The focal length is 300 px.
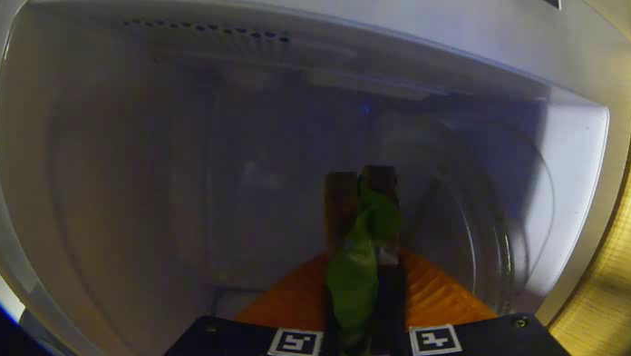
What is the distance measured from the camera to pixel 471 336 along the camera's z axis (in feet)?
0.218

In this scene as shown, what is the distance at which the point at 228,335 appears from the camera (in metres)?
0.076

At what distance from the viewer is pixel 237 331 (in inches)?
3.07

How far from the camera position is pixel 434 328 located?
0.076 meters

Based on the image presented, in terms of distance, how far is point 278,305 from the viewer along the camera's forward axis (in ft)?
0.325

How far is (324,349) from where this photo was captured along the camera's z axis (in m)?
0.071

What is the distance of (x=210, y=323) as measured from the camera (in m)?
0.081
